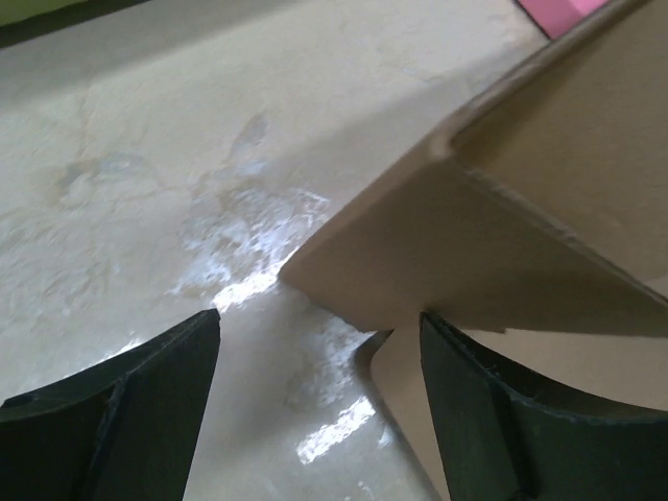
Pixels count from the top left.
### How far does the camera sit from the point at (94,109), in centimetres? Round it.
22 cm.

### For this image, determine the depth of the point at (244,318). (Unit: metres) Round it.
0.22 m.

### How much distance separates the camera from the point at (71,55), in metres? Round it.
0.23 m.

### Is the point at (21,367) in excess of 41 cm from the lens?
No.

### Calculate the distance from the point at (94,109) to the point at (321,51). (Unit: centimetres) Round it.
14 cm.

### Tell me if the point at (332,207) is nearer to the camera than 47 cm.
Yes.

